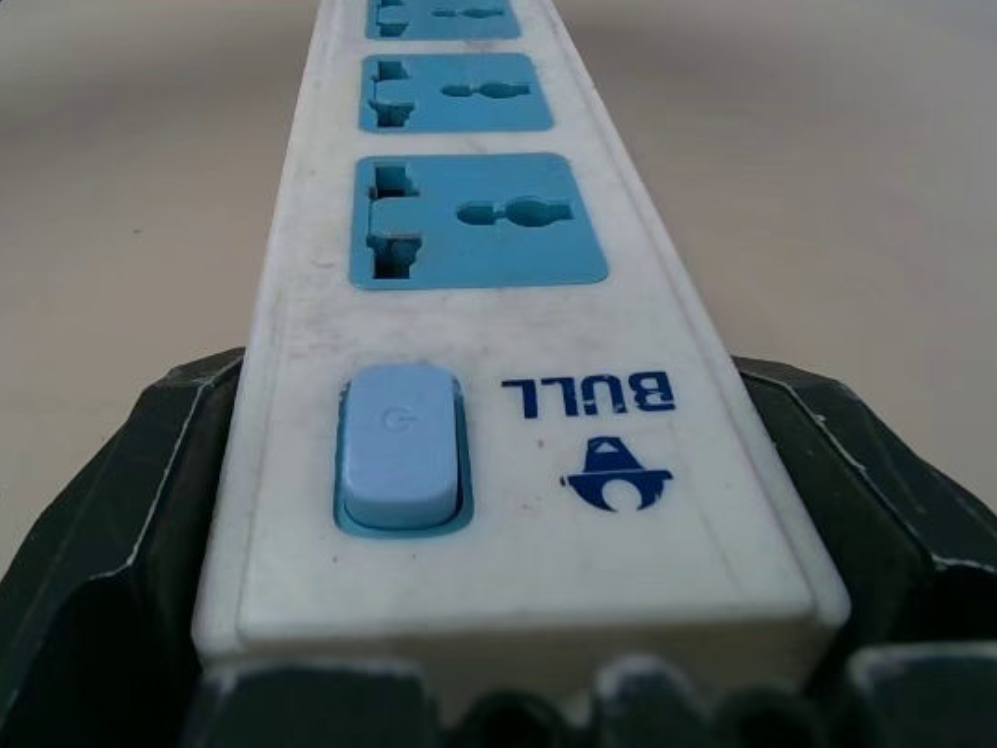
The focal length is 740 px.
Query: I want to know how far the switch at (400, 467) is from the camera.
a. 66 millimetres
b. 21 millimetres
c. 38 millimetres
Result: a
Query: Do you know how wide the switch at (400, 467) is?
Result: 10 millimetres
